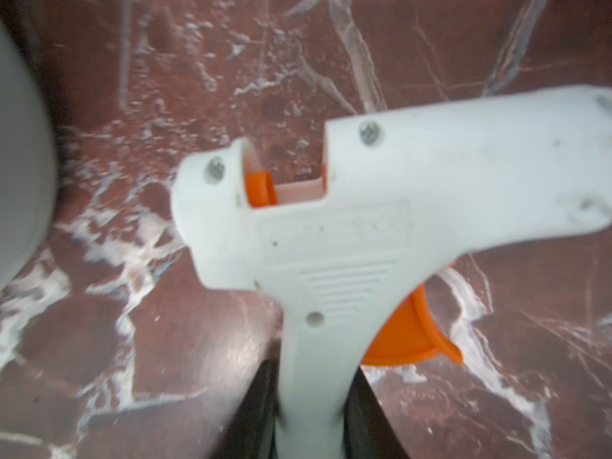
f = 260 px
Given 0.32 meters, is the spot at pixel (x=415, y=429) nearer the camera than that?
Yes
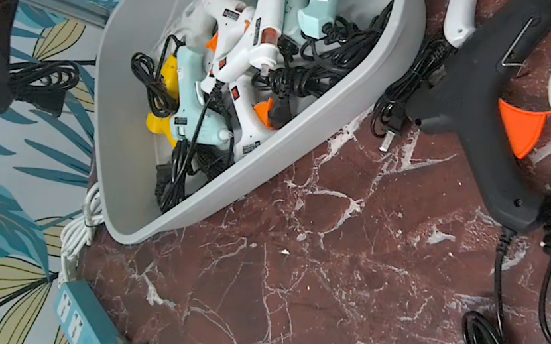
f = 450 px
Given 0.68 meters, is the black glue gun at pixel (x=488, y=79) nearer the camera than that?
Yes
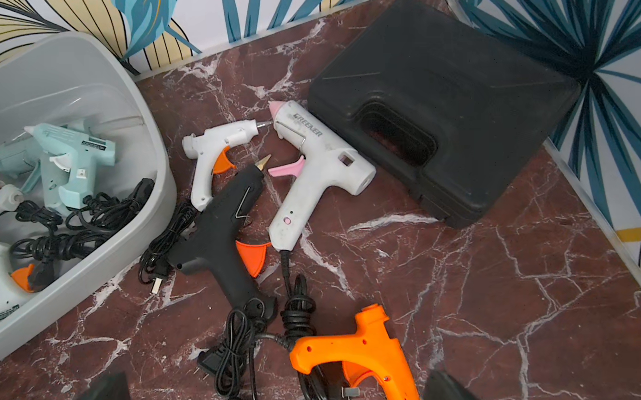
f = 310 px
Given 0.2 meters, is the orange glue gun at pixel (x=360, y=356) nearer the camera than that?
No
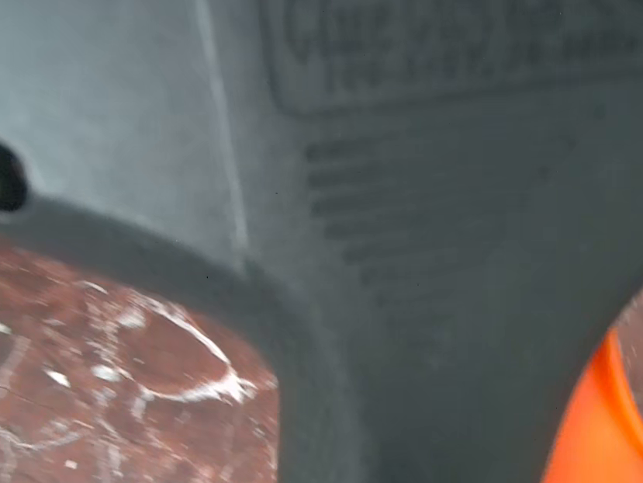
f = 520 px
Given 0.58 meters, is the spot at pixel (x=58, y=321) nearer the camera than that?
Yes
